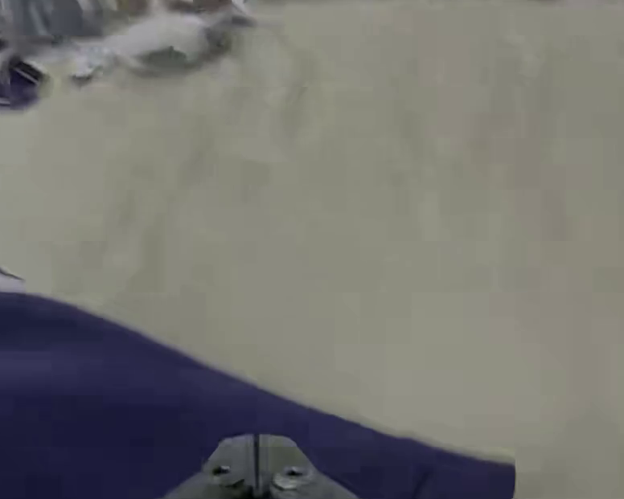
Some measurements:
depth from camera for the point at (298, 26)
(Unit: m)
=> 0.829 meters
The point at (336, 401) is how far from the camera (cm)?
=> 26.4 centimeters
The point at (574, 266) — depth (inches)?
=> 12.2 inches
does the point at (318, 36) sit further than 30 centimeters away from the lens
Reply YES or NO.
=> YES
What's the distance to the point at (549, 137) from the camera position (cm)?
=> 43.6 centimeters
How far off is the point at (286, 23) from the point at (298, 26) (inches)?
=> 1.9 inches
